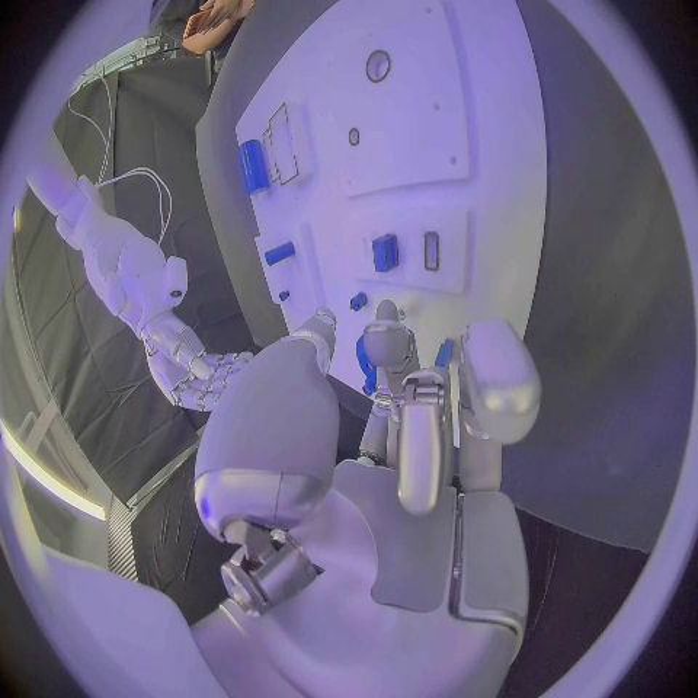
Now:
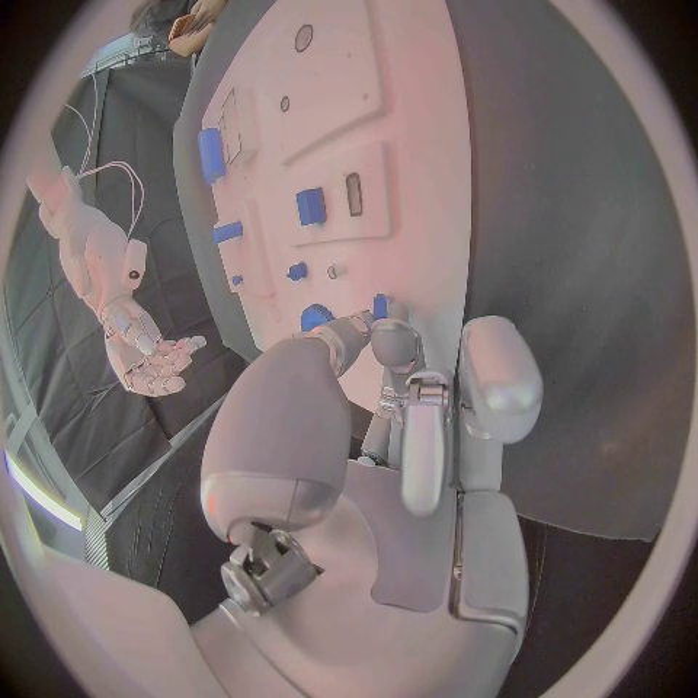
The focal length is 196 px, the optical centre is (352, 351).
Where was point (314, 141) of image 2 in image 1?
[390, 187]
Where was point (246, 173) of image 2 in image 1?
[298, 194]
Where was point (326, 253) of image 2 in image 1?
[394, 294]
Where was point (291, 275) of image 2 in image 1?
[353, 306]
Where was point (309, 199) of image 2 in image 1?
[386, 249]
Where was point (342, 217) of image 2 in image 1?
[415, 267]
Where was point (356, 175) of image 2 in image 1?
[436, 234]
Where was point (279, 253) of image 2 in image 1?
[337, 280]
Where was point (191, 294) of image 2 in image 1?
[218, 292]
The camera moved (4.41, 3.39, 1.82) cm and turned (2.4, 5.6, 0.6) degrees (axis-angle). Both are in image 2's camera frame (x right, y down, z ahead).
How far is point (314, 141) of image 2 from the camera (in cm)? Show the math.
Match in image 1: (390, 187)
Lens distortion: too large to triangulate
Depth by eye ≈ 11.7 cm
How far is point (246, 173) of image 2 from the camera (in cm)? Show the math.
Match in image 1: (298, 194)
Lens distortion: too large to triangulate
Depth by eye ≈ 18.7 cm
